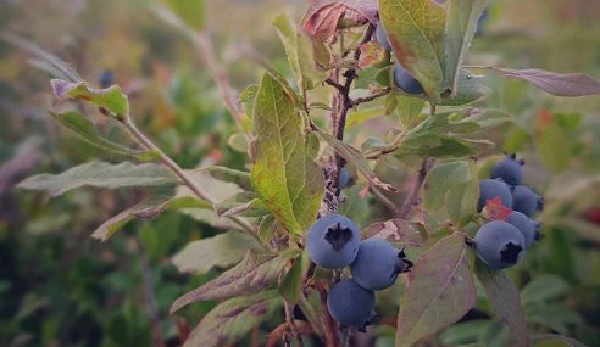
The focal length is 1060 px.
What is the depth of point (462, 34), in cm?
16.5
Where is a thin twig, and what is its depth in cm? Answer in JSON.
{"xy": [181, 172], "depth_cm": 19.2}
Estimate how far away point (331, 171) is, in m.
0.184
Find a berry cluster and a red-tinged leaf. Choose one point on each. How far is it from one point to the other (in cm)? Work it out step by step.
Berry cluster: pixel (511, 224), depth ≈ 16.9 cm
Red-tinged leaf: pixel (239, 279), depth ≈ 16.9 cm
Offset in the image plane ≈ 4.4 cm
Depth offset = 16.9 − 16.9 = 0.0 cm
Total distance = √(offset in the image plane² + depth offset²) = √(4.4² + 0.0²) = 4.4 cm
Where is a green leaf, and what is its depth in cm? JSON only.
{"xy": [284, 160], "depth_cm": 16.5}
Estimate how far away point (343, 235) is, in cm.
15.9
